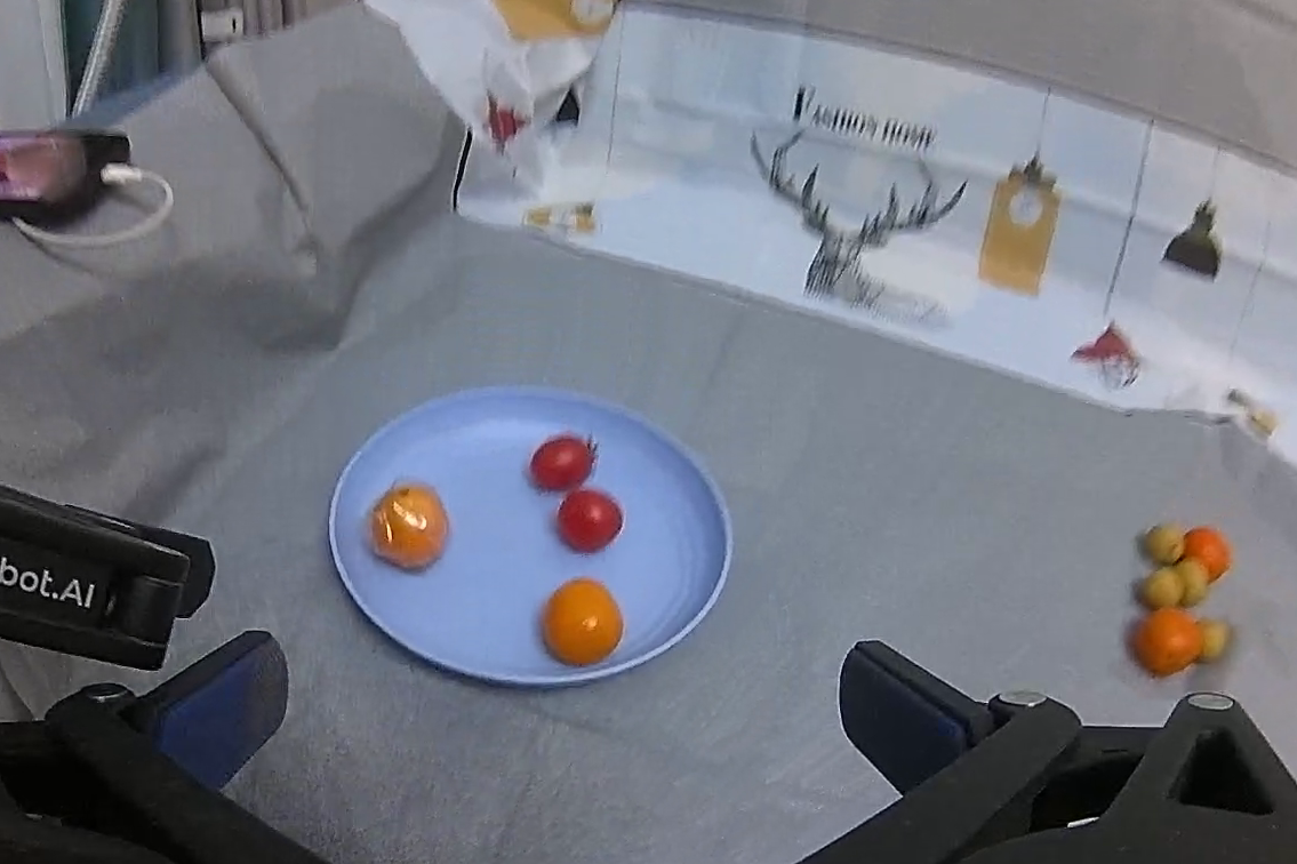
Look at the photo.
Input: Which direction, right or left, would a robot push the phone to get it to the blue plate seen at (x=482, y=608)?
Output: right
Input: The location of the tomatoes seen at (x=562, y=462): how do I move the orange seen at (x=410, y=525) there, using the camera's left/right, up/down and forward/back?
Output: 6.9 centimetres to the right, 2.8 centimetres up, 5.3 centimetres forward
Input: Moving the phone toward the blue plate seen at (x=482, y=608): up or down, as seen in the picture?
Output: down
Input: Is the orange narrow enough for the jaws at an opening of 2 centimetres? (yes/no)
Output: no
